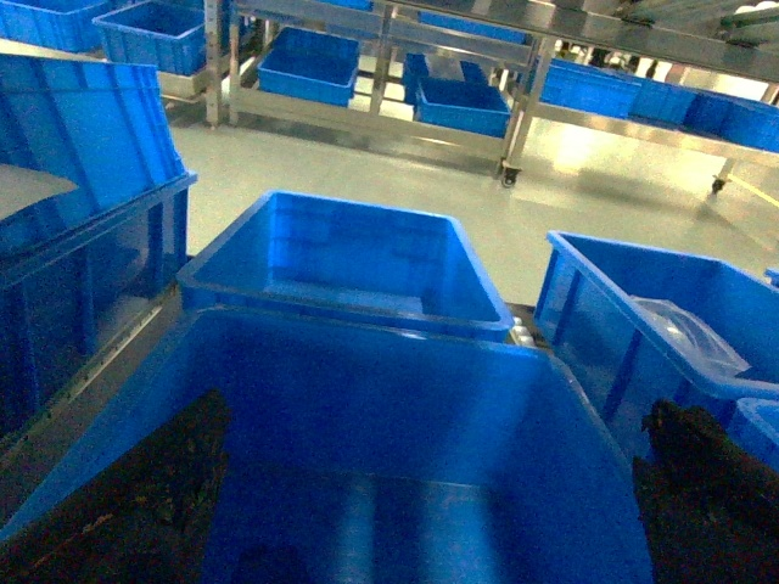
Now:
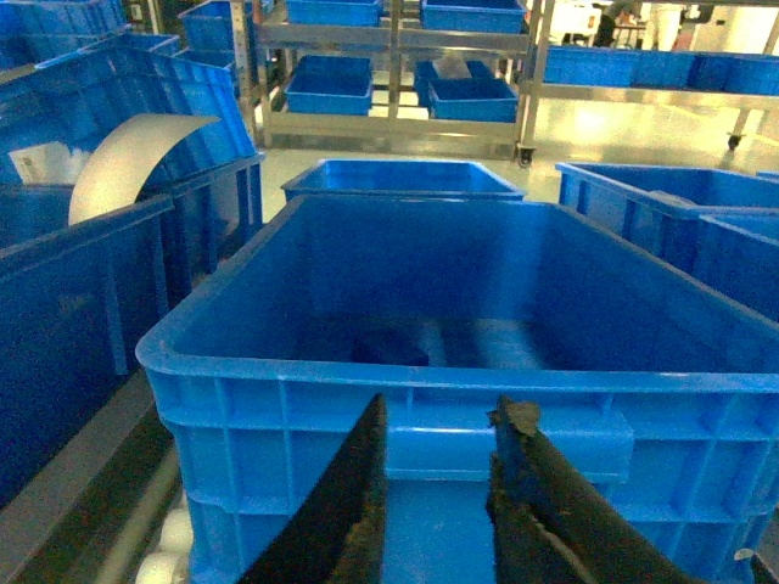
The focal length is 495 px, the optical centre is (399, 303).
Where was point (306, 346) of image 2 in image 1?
hidden
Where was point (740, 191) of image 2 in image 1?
[751, 299]
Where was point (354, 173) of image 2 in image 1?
[307, 212]
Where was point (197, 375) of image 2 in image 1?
out of view
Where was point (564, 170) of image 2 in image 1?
[555, 245]
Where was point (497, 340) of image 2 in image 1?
[448, 531]
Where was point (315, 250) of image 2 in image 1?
[213, 379]
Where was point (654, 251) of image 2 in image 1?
hidden
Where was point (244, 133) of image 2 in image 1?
[167, 150]
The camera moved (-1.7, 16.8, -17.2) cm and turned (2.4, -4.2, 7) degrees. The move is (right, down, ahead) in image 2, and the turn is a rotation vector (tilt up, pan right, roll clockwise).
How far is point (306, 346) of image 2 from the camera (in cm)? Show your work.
Same point in image 1: hidden, so can't triangulate
Depth ≈ 57.0 cm
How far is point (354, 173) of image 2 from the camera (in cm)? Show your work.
Same point in image 1: (307, 212)
Lens distortion: small
Corrected for the turn = (307, 212) rotated by (-2.4, 4.2, -7) degrees = (336, 244)
Shift in y = 244 - 173 = 71 px
Pixels from centre = 244 - 303 = -59 px
Depth = (focal length × move down - pixels from centre × move ahead) / shift = (495 × 16.8 - (-59) × (-17.2)) / 71 = (8316 - 1014.8) / 71 = 7301.2 / 71 = 102.8 cm
